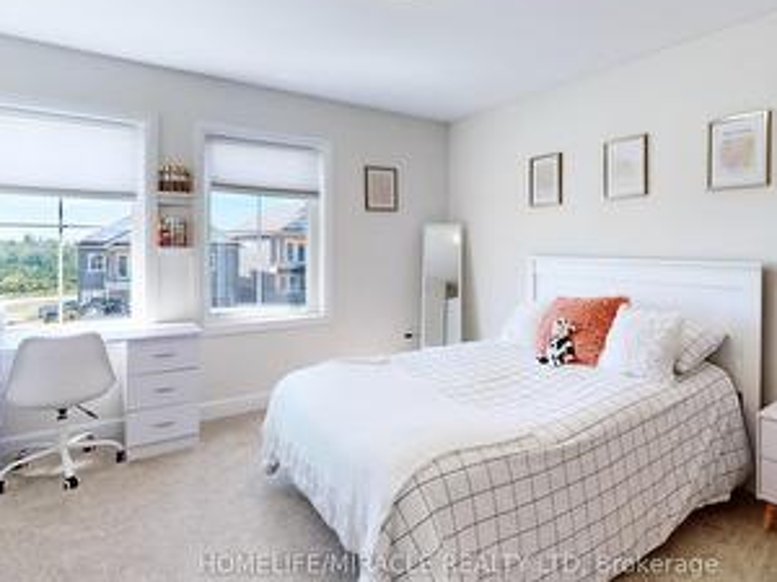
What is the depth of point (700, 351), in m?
2.573
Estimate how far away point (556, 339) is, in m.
2.834
